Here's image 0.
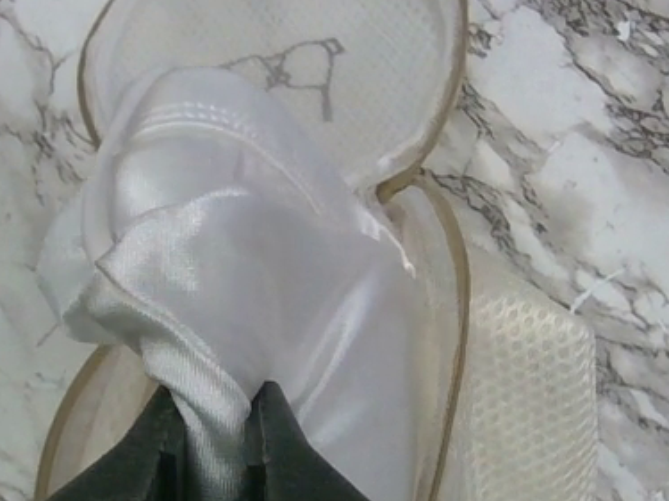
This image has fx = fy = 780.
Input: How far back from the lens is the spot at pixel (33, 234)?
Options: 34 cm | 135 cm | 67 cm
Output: 34 cm
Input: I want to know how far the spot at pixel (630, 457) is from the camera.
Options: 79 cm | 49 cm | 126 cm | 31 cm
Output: 31 cm
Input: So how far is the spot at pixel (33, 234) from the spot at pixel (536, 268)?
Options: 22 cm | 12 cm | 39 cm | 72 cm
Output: 22 cm
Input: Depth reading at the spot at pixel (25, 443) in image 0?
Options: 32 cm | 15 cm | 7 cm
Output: 32 cm
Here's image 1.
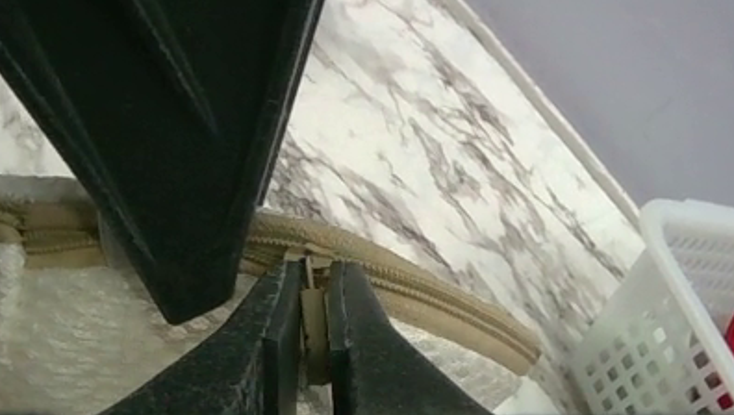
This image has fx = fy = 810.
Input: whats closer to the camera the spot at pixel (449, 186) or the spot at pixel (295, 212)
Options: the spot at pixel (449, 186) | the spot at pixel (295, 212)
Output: the spot at pixel (295, 212)
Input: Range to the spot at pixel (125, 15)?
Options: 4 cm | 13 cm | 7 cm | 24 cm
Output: 13 cm
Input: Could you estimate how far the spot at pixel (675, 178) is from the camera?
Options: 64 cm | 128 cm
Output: 64 cm
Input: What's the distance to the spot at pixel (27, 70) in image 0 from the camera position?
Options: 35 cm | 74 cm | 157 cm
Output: 35 cm
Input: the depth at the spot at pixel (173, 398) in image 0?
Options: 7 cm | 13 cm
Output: 13 cm
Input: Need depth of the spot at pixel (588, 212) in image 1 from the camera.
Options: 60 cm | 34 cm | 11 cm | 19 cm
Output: 60 cm
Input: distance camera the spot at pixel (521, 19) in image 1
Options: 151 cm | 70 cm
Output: 70 cm
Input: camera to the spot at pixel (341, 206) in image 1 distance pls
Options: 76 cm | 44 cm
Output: 44 cm
